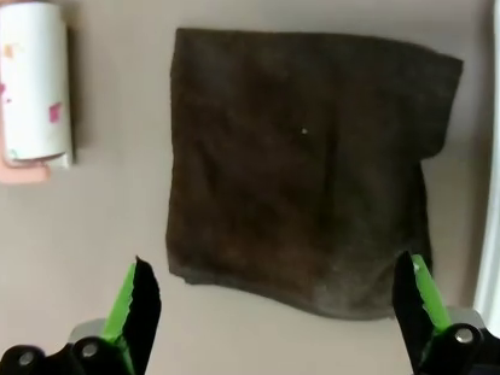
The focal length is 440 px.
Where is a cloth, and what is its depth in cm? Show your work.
Location: (307, 180)
Edges: (172, 152), (424, 187)
Size in the image = sqrt((424 - 172)^2 + (187 - 152)^2) = 254 px
True size: about 15.4 cm
Depth = focal length * true size / size in the image = 440 * 15.4 / 254 = 26.7 cm
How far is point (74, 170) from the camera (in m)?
0.318
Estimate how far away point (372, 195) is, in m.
0.227
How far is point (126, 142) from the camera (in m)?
0.297
